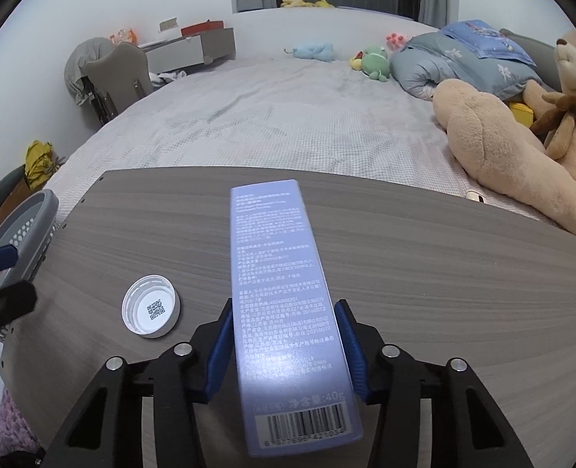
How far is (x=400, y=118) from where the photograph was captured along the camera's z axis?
55.7cm

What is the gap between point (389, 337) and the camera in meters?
0.116

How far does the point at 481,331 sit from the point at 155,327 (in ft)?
0.681

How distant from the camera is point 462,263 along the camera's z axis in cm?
14.2

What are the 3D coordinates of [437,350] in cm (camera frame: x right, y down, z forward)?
(8.7, 6.6, 10.6)

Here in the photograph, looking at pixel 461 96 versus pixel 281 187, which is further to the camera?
pixel 461 96

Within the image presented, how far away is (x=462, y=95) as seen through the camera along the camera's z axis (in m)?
0.419

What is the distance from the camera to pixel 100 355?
0.106 m

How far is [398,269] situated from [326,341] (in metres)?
0.082

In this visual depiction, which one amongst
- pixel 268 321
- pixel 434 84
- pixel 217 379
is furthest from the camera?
pixel 434 84

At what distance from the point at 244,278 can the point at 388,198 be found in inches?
5.51

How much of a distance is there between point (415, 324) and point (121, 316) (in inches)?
7.36

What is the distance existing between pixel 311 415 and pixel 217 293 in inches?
3.64

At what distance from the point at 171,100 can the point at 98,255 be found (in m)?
0.852

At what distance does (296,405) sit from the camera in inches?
2.77

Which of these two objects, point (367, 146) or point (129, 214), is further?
point (367, 146)

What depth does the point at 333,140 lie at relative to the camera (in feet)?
1.490

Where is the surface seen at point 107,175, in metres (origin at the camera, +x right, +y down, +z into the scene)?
(-0.243, -0.082, 0.248)

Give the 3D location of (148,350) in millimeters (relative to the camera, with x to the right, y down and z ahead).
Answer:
(-84, 68, 113)

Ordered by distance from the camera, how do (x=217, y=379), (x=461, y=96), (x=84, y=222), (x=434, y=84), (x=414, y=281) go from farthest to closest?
(x=434, y=84), (x=461, y=96), (x=84, y=222), (x=414, y=281), (x=217, y=379)

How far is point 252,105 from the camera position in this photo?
1.971 ft

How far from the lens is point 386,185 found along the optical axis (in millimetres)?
198

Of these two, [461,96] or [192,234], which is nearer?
[192,234]
